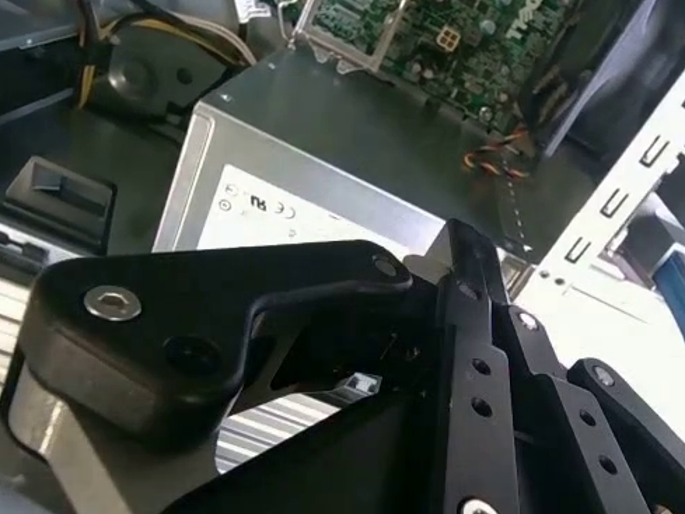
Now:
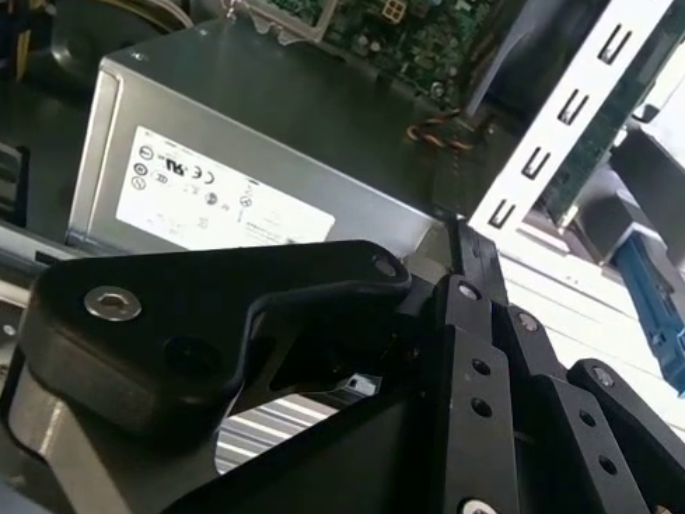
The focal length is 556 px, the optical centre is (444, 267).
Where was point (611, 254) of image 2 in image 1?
[652, 274]
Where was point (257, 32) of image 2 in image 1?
[316, 62]
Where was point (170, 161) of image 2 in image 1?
[254, 198]
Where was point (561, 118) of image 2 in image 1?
[642, 162]
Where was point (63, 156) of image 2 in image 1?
[126, 181]
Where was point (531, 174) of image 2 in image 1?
[609, 213]
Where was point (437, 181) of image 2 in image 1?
[501, 211]
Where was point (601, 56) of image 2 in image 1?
out of view
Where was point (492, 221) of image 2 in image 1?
[568, 257]
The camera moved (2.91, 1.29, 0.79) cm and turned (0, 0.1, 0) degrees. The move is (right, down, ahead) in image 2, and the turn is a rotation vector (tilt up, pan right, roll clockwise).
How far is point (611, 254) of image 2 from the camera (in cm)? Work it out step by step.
In image 1: (652, 274)
Lens distortion: small
With the camera's turn undone = (652, 274) rotated by (0, -0.1, 0) degrees = (651, 274)
Disparity in x = 651 - 611 = 40 px
Pixels from centre = 651 - 444 = 207 px
Depth = (focal length * move right - pixels from centre * move ahead) / disparity = (556 * 2.91 - 207 * 0.79) / 40 = (1617.96 - 163.53) / 40 = 1454.43 / 40 = 36.4 cm
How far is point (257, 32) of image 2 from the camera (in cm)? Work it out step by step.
In image 1: (316, 62)
Lens distortion: small
With the camera's turn undone = (316, 62) rotated by (0, -0.1, 0) degrees = (315, 62)
Disparity in x = 315 - 257 = 58 px
Pixels from centre = 315 - 444 = -129 px
Depth = (focal length * move right - pixels from centre * move ahead) / disparity = (556 * 2.91 - (-129) * 0.79) / 58 = (1617.96 - (-101.91)) / 58 = 1719.87 / 58 = 29.7 cm
